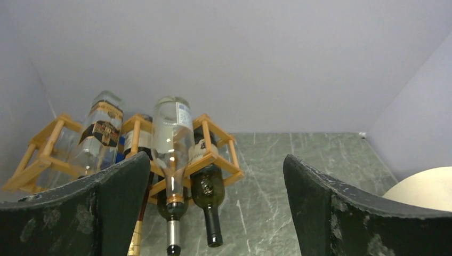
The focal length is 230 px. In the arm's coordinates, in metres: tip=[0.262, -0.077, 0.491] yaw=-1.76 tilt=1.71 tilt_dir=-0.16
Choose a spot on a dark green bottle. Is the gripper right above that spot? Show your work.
Dark green bottle: at (208, 186)
Spot straight below the gripper: below the image
Gap right in the image ≈ 0.023 m
Gap up in the image ≈ 0.177 m
Image right, in the arm's axes = (cos(yaw), sin(yaw)) = (cos(-1.76), sin(-1.76)) = (-0.188, -0.982)
Image up, in the arm's axes = (-sin(yaw), cos(yaw)) = (0.982, -0.188)
Move = gap right × image right + gap up × image up = 0.023 × (-0.188, -0.982) + 0.177 × (0.982, -0.188) = (0.169, -0.056) m
Target = tip + move = (0.262, -0.077) + (0.169, -0.056) = (0.431, -0.133) m
Length of the move = √(0.169² + (-0.056)²) = 0.178 m
Lined up (within 0.02 m)? 0.178 ≥ 0.02, so no
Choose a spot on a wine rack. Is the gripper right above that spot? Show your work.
Wine rack: at (135, 125)
Spot straight below the gripper: below the image
Gap right in the image ≈ -0.150 m
Gap up in the image ≈ 0.275 m
Image right, in the arm's axes = (cos(yaw), sin(yaw)) = (cos(-1.76), sin(-1.76)) = (-0.188, -0.982)
Image up, in the arm's axes = (-sin(yaw), cos(yaw)) = (0.982, -0.188)
Move = gap right × image right + gap up × image up = -0.150 × (-0.188, -0.982) + 0.275 × (0.982, -0.188) = (0.298, 0.096) m
Target = tip + move = (0.262, -0.077) + (0.298, 0.096) = (0.560, 0.019) m
Length of the move = √(0.298² + 0.096²) = 0.313 m
Lined up (within 0.02 m)? 0.313 ≥ 0.02, so no
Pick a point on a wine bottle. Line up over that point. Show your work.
Wine bottle: at (173, 140)
Spot straight below the gripper: below the image
Gap right in the image ≈ -0.060 m
Gap up in the image ≈ 0.225 m
Image right, in the arm's axes = (cos(yaw), sin(yaw)) = (cos(-1.76), sin(-1.76)) = (-0.188, -0.982)
Image up, in the arm's axes = (-sin(yaw), cos(yaw)) = (0.982, -0.188)
Move = gap right × image right + gap up × image up = -0.060 × (-0.188, -0.982) + 0.225 × (0.982, -0.188) = (0.232, 0.017) m
Target = tip + move = (0.262, -0.077) + (0.232, 0.017) = (0.494, -0.060) m
Length of the move = √(0.232² + 0.017²) = 0.233 m
Lined up already (within 0.02 m)? 0.233 ≥ 0.02, so no
